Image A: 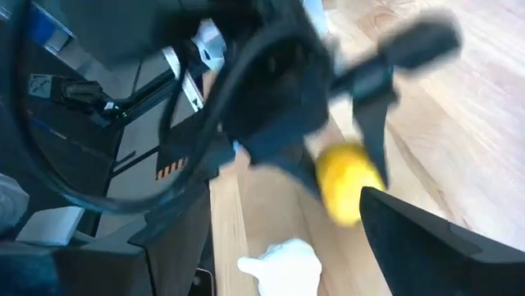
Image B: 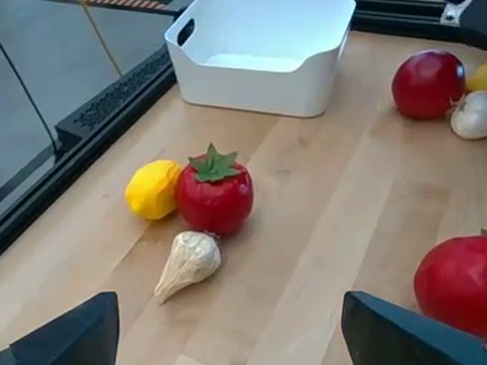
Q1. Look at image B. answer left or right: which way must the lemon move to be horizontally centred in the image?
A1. right

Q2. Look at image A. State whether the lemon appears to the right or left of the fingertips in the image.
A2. right

